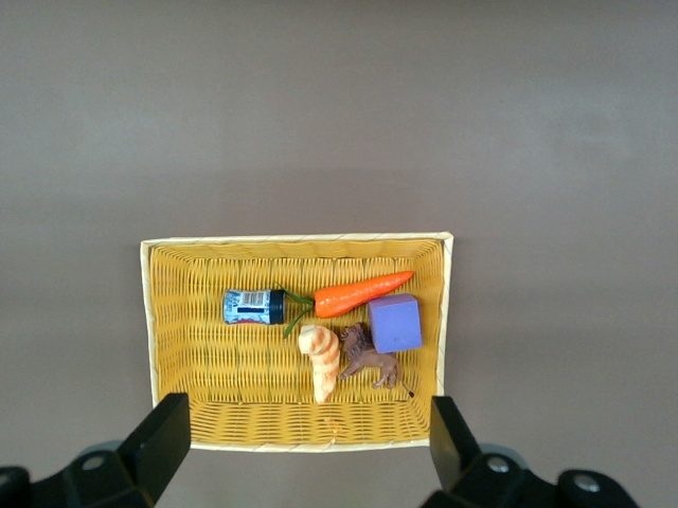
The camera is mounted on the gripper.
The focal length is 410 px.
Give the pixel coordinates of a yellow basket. (180, 319)
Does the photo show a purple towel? No.
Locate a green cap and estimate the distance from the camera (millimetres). I can't tell, because I don't see any green cap.
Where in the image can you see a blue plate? No blue plate in view, so I can't say.
